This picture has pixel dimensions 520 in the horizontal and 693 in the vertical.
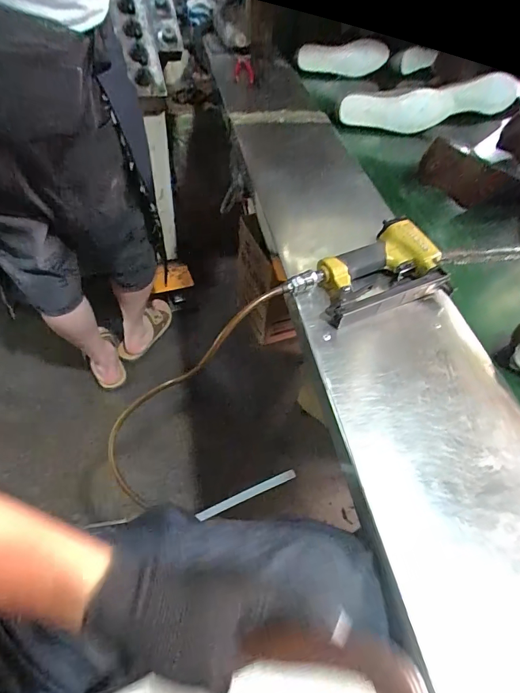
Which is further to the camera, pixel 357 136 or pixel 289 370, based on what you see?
pixel 289 370

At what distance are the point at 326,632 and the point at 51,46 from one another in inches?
26.34

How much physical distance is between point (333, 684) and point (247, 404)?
1125mm

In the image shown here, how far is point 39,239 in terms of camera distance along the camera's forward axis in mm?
815

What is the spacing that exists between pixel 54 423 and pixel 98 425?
0.123 meters

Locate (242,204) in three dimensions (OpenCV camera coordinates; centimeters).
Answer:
(-6.1, -49.9, 144.7)

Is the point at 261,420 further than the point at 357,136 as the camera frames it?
Yes

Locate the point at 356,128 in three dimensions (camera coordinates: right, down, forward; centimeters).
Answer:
(23.8, -53.6, 101.6)

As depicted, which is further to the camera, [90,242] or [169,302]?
[169,302]

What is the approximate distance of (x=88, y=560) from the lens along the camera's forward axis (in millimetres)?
264

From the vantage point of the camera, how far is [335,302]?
54.6cm

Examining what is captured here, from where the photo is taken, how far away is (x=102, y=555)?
26.6 cm

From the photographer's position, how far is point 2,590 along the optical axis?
26.0 centimetres

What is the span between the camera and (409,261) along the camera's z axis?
1.911 feet

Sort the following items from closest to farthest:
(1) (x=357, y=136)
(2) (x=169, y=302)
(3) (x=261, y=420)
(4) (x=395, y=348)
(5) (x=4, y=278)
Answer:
(4) (x=395, y=348), (5) (x=4, y=278), (1) (x=357, y=136), (3) (x=261, y=420), (2) (x=169, y=302)

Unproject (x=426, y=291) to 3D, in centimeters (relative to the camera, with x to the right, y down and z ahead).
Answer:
(22.8, -7.6, 56.5)

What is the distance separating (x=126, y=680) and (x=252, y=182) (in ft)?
4.179

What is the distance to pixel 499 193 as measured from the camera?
2.404ft

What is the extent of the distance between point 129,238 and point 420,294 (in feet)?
2.217

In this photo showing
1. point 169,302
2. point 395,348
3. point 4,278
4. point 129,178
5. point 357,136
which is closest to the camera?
point 395,348

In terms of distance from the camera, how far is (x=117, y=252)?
979mm

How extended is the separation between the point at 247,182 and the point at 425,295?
90.8 cm

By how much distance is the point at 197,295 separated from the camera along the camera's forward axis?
1.469m
